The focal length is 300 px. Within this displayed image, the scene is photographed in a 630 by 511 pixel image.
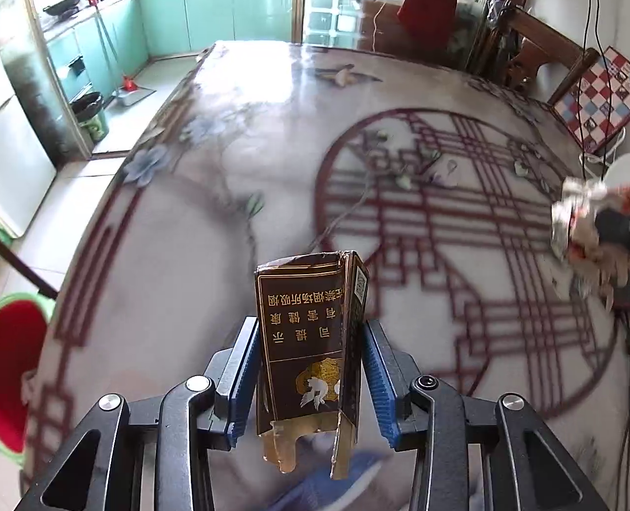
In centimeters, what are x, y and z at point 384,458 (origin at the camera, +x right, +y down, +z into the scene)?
(4.8, 14.0, 17.1)

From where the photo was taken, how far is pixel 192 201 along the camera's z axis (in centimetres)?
27.2

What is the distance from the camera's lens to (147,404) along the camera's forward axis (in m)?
0.071

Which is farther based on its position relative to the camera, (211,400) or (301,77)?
(301,77)

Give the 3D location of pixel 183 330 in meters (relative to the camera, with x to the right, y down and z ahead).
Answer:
(-0.098, 0.057, 0.208)

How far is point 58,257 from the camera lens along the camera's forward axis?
101.7cm

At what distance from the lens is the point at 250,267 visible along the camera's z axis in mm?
241

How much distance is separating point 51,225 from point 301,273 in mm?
1654

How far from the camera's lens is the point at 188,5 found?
5.335ft

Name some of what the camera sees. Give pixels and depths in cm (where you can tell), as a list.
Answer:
- paper wad [581,222]
- green-rimmed red bin [5,374]
- patterned table [227,227]: 26.0 cm
- checkered cushion [604,94]
- dark brown cigarette pack [310,345]: 11.4 cm

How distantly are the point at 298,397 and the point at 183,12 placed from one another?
2.742 meters

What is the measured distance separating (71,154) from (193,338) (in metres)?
1.858

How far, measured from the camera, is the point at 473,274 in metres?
0.251

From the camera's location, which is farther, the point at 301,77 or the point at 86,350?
the point at 301,77

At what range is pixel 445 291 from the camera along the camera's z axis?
241 mm

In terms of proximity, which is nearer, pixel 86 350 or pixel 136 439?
pixel 136 439

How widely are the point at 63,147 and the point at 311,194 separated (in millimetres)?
1857

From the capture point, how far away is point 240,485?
0.154 meters
